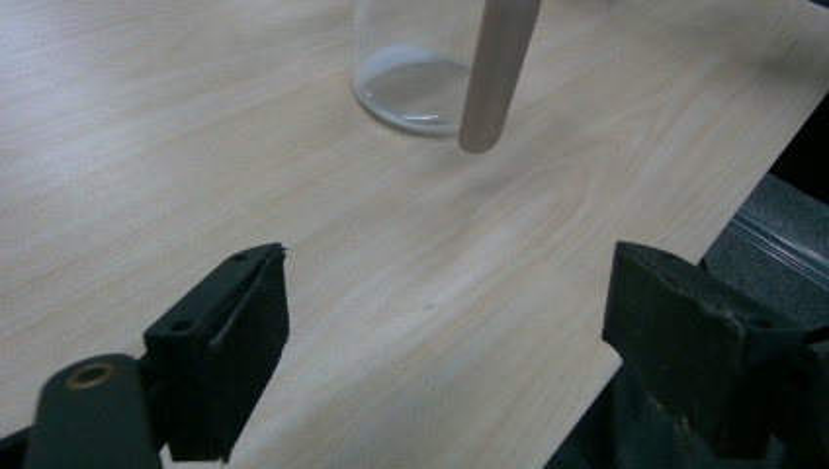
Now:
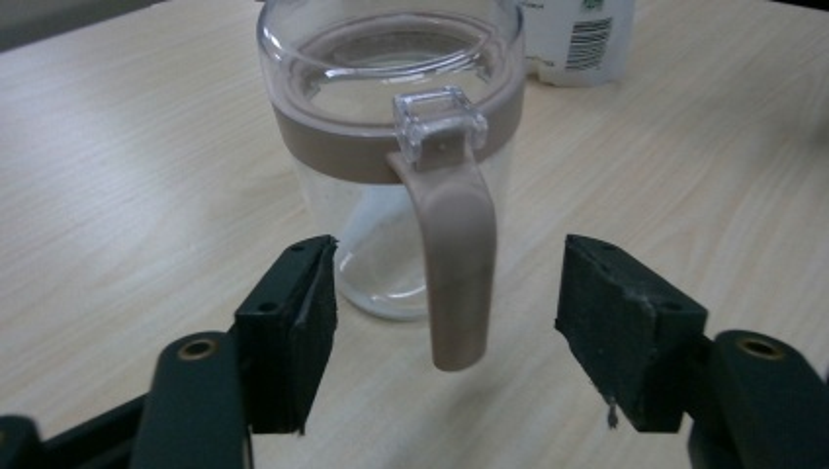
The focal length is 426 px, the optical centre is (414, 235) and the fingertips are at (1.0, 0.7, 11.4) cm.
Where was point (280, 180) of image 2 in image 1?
[306, 23]
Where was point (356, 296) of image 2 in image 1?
[381, 110]
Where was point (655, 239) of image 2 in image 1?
[630, 110]
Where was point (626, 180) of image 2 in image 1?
[610, 69]
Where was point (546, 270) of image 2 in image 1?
[541, 119]
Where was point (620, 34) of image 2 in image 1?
out of view
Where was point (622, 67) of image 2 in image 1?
out of view
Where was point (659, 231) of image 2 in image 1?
[634, 106]
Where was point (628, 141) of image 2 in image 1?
[614, 43]
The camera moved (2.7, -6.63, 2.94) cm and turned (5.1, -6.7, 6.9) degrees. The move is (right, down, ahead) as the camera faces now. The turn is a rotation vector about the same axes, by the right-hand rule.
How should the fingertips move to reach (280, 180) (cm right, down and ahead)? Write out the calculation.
In image 1: (306, 23)
Lens distortion: small
Without the rotation = (306, 23) rotated by (-5.1, 6.7, -6.9) degrees = (340, 83)
Disparity in y = 83 − 180 = -97 px
Pixels from centre = 83 − 235 = -152 px
Depth = (focal length × move down − pixels from centre × move ahead) ÷ disparity = (426 × (-6.63) − (-152) × 2.94) ÷ (-97) = (-2824.38 − (-446.88)) ÷ (-97) = -2377.5 ÷ (-97) = 24.5 cm
Right of the camera = (x − centre x) × depth ÷ focal length = (280 − 414) × 24.5 ÷ 426 = -7.7 cm
Down from the camera = (y − centre y) × depth ÷ focal length = (180 − 235) × 24.5 ÷ 426 = -3.2 cm
From the fingertips = (right, down, depth) − fingertips = (-7.7, -3.2, 24.5) − (1.0, 0.7, 11.4) = (-8.7, -3.9, 13.1) cm
If I closed now, would that point be between the fingertips? no
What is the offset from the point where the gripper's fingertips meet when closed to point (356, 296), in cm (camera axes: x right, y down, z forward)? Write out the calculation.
In image 1: (381, 110)
Lens distortion: small
Without the rotation = (381, 110) rotated by (-5.1, 6.7, -6.9) degrees = (419, 152)
Disparity in y = 152 − 296 = -144 px
Pixels from centre = 152 − 235 = -83 px
Depth = (focal length × move down − pixels from centre × move ahead) ÷ disparity = (426 × (-6.63) − (-83) × 2.94) ÷ (-144) = (-2824.38 − (-244.02)) ÷ (-144) = -2580.36 ÷ (-144) = 17.9 cm
Right of the camera = (x − centre x) × depth ÷ focal length = (356 − 414) × 17.9 ÷ 426 = -2.4 cm
Down from the camera = (y − centre y) × depth ÷ focal length = (296 − 235) × 17.9 ÷ 426 = 2.6 cm
From the fingertips = (right, down, depth) − fingertips = (-2.4, 2.6, 17.9) − (1.0, 0.7, 11.4) = (-3.4, 1.9, 6.5) cm
If I closed now, would that point be between the fingertips? no
